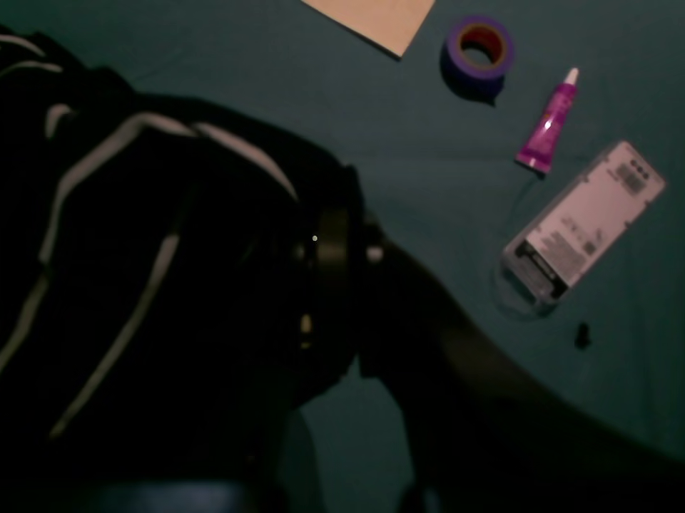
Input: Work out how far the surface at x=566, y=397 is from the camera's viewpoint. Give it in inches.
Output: about 10.3 in
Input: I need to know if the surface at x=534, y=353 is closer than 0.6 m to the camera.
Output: yes
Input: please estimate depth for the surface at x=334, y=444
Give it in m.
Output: about 0.232 m
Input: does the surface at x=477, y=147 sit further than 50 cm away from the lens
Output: no
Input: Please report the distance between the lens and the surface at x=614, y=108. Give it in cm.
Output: about 31.0 cm
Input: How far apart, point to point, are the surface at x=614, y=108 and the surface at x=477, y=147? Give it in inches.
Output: about 5.1 in
